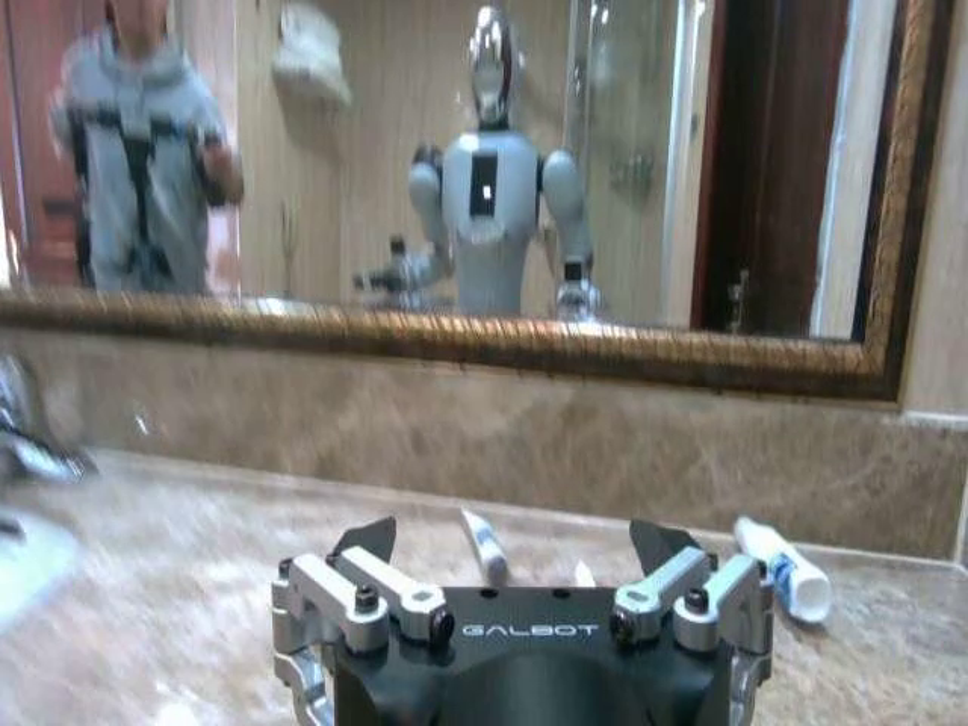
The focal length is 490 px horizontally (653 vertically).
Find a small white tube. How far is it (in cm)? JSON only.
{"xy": [805, 596], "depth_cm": 42.6}
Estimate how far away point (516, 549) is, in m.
0.535
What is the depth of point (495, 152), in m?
1.388
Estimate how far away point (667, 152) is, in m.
2.288
